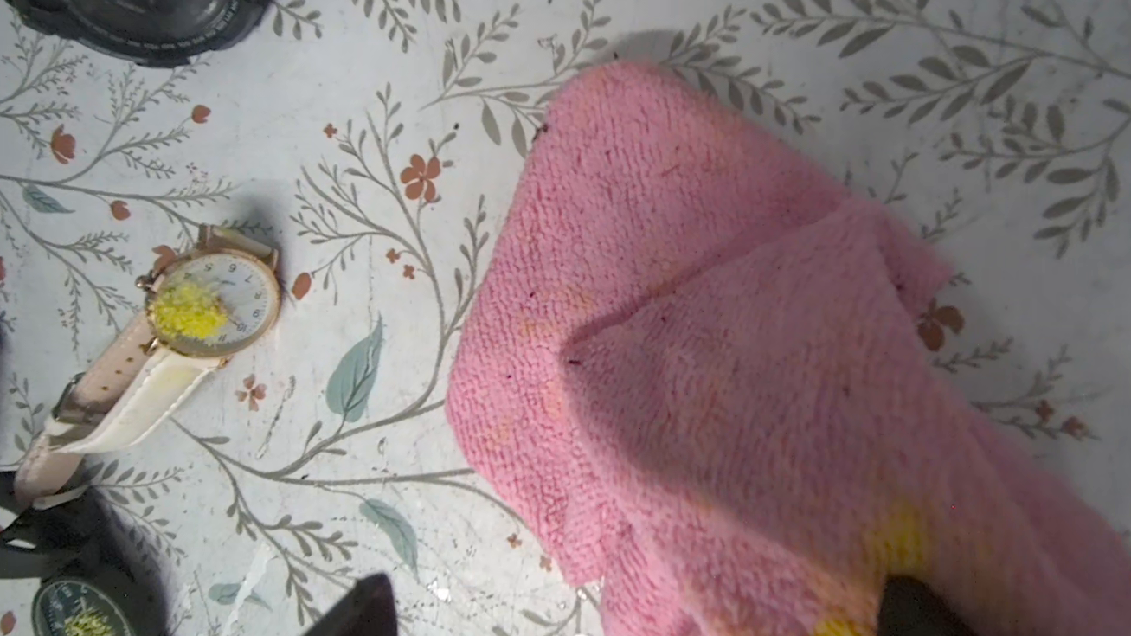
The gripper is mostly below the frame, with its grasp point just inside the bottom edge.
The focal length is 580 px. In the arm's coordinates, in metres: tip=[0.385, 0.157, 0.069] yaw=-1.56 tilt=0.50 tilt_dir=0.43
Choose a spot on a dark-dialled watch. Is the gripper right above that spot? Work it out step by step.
Dark-dialled watch: at (98, 617)
Going straight down, the gripper lands at: (700, 481)
Offset right in the image ≈ -0.193 m
Offset up in the image ≈ -0.053 m
Image right, in the arm's axes = (cos(yaw), sin(yaw)) = (cos(-1.56), sin(-1.56)) = (0.011, -1.000)
Image up, in the arm's axes = (-sin(yaw), cos(yaw)) = (1.000, 0.011)
Move = offset right * image right + offset up * image up = -0.193 * (0.011, -1.000) + (-0.053) * (1.000, 0.011) = (-0.055, 0.192) m
Target = tip + move = (0.385, 0.157) + (-0.055, 0.192) = (0.330, 0.349) m
Distance to move = sqrt((-0.055)^2 + 0.192^2) = 0.200 m
Lined up (within 0.02 m)? 0.200 >= 0.02, so no
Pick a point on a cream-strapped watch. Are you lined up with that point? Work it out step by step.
Cream-strapped watch: at (214, 296)
Going straight down, the gripper lands at: (700, 481)
Offset right in the image ≈ -0.138 m
Offset up in the image ≈ 0.044 m
Image right, in the arm's axes = (cos(yaw), sin(yaw)) = (cos(-1.56), sin(-1.56)) = (0.011, -1.000)
Image up, in the arm's axes = (-sin(yaw), cos(yaw)) = (1.000, 0.011)
Move = offset right * image right + offset up * image up = -0.138 * (0.011, -1.000) + 0.044 * (1.000, 0.011) = (0.042, 0.138) m
Target = tip + move = (0.385, 0.157) + (0.042, 0.138) = (0.427, 0.295) m
Distance to move = sqrt(0.042^2 + 0.138^2) = 0.144 m
Lined up (within 0.02 m)? 0.144 >= 0.02, so no
